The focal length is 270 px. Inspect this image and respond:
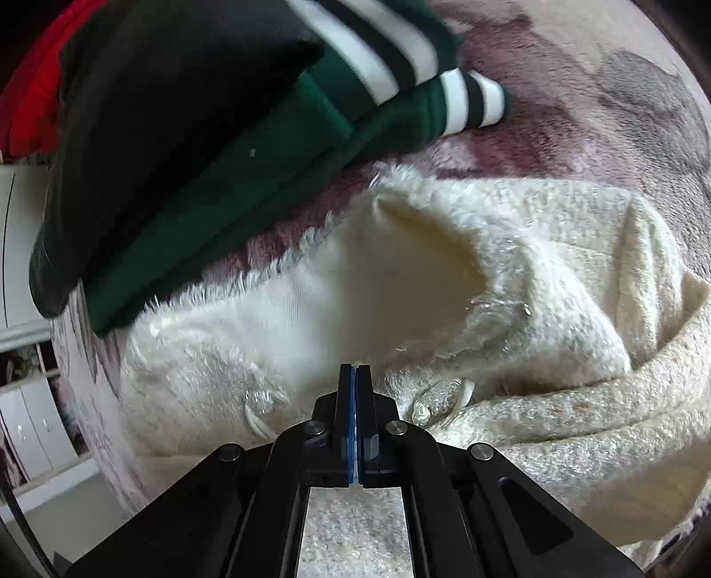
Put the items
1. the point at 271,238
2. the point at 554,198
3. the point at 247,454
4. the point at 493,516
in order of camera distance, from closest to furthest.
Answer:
the point at 493,516, the point at 247,454, the point at 554,198, the point at 271,238

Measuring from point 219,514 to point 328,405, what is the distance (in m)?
0.055

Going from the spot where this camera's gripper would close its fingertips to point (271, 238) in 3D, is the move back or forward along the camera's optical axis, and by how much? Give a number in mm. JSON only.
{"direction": "forward", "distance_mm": 61}

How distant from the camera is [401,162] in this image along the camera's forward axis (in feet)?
0.530

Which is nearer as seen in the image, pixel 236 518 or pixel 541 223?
pixel 236 518

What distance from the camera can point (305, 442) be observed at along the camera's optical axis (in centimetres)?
7.1

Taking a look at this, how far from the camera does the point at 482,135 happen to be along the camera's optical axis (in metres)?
0.148

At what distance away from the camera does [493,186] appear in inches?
5.70

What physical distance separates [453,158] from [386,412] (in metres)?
0.157

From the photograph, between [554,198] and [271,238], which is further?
[271,238]

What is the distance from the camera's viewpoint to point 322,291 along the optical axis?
172mm

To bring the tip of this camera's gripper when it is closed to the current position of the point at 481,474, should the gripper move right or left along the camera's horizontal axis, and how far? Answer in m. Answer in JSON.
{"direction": "right", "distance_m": 0.033}

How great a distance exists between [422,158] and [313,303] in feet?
0.391

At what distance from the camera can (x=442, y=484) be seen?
54 mm

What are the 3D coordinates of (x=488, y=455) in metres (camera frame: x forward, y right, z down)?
(0.063, 0.039, 0.043)

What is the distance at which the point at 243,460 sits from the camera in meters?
0.066

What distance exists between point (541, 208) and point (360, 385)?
151 mm

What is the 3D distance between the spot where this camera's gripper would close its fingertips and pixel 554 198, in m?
0.168

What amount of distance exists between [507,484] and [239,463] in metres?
0.073

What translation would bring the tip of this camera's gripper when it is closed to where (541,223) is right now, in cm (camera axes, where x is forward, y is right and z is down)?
(0.5, 11.5, -8.7)

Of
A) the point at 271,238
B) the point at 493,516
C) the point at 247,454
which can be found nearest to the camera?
the point at 493,516

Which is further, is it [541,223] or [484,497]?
[541,223]

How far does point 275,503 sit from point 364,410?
1.78 inches

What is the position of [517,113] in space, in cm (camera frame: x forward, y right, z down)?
(13.5, 11.9, -13.7)

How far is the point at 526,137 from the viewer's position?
137 mm

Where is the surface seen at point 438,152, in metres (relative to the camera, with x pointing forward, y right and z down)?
(0.157, 0.058, -0.102)

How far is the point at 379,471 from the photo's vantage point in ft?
0.218
